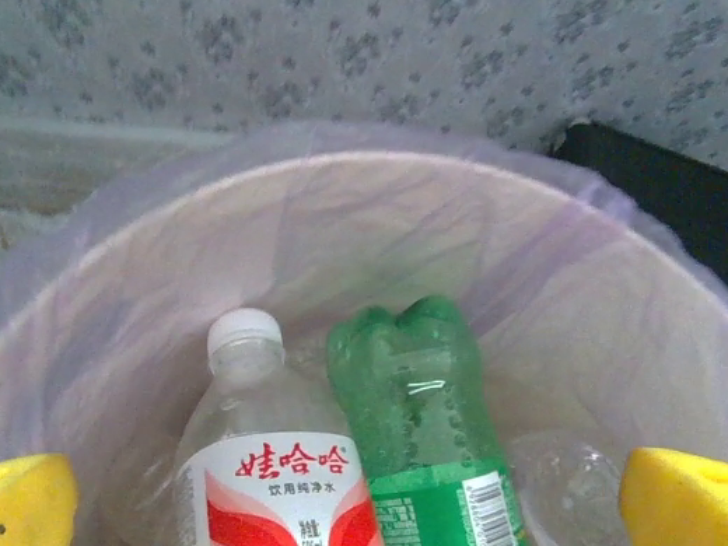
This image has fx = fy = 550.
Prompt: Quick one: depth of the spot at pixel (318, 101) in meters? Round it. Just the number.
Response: 0.52

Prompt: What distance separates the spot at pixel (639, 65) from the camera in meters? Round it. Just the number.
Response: 0.52

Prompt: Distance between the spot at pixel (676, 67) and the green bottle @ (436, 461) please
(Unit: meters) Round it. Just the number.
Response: 0.50

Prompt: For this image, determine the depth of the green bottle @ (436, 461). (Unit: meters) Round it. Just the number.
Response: 0.19

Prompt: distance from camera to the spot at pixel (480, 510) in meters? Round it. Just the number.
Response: 0.19

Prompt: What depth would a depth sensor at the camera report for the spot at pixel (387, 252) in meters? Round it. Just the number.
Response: 0.22

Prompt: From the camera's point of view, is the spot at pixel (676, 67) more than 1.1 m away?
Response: No

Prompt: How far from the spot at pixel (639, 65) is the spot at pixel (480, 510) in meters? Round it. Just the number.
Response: 0.48

